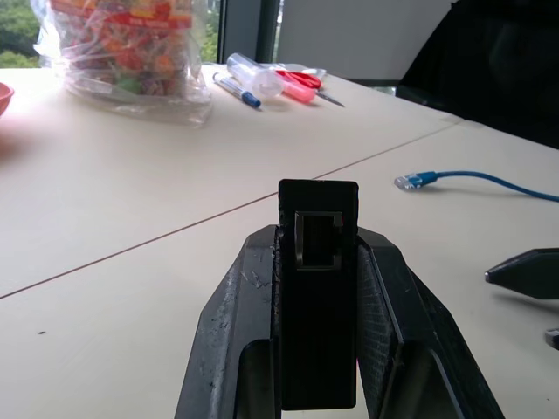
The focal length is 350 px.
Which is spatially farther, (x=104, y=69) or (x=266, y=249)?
(x=104, y=69)

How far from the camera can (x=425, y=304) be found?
0.066 m

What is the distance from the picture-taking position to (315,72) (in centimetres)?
62.0

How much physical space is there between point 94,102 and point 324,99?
13.23 inches

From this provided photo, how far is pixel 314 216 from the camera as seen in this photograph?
85mm

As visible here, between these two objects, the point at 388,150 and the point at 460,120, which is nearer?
the point at 388,150

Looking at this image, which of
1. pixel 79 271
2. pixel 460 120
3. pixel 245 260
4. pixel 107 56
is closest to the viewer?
pixel 245 260

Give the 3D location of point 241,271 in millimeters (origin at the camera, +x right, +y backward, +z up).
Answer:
(-8, -71, -12)

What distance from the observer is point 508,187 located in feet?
1.088

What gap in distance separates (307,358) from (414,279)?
0.031 m

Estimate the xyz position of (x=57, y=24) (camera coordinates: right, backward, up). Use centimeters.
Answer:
(-19.5, -29.8, 16.4)

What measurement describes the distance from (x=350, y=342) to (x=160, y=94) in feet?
1.102

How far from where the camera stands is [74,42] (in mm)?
304

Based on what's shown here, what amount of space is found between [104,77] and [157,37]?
2.47 inches

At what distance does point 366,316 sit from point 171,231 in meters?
0.148

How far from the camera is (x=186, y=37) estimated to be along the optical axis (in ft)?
1.165

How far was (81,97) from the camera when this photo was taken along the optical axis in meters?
0.324

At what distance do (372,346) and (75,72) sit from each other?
356 mm

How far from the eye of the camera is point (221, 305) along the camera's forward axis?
0.066 metres

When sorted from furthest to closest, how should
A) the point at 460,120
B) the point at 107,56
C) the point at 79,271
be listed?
the point at 460,120, the point at 107,56, the point at 79,271

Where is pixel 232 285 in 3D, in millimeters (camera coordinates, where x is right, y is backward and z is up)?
(-10, -70, -15)

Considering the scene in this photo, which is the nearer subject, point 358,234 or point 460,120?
point 358,234

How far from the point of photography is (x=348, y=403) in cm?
8.0
